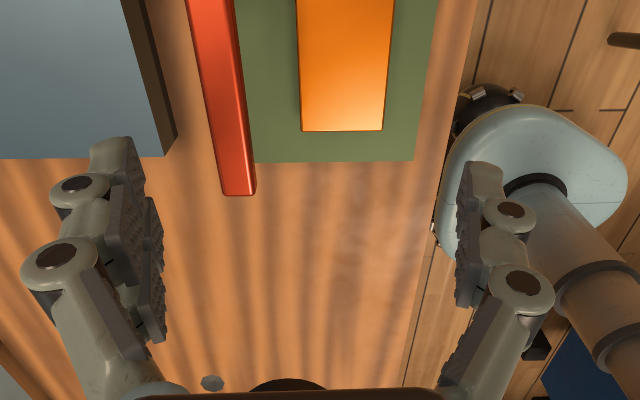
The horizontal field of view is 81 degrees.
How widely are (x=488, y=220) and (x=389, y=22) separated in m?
0.163

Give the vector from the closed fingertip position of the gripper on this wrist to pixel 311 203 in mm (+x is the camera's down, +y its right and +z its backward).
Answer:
(9, -2, -202)

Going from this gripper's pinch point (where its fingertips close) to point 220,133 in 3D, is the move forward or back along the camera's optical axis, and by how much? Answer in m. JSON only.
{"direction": "forward", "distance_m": 0.031}

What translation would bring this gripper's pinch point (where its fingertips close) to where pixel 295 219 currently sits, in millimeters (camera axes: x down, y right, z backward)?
(25, -18, -213)

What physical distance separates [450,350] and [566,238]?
1265 mm

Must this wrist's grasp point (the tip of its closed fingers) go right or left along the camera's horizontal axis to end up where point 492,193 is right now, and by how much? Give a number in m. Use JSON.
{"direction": "right", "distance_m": 0.062}

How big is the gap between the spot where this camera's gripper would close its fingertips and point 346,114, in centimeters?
13.3

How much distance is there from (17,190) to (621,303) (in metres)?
0.884

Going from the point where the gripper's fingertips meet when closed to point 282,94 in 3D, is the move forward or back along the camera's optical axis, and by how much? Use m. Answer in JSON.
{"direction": "forward", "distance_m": 0.129}

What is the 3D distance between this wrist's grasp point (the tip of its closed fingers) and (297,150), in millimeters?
160

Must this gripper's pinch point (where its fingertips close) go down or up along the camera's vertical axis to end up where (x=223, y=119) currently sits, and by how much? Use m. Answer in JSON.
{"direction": "up", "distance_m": 0.031}

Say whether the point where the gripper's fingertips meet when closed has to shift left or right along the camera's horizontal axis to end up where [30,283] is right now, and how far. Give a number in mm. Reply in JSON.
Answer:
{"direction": "left", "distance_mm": 54}

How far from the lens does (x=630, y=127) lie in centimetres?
116.5

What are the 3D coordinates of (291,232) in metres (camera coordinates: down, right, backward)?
(0.032, -0.028, -0.368)

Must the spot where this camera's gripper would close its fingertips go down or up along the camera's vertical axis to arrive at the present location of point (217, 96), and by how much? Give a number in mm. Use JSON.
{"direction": "up", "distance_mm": 40}

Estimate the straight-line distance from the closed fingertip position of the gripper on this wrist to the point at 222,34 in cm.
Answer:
6.9

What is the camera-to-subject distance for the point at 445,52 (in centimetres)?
27.0

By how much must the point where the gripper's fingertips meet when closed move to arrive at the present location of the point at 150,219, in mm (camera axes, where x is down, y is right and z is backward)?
(13, -56, 10)

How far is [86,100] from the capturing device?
0.251m

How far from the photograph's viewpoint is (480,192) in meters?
0.123
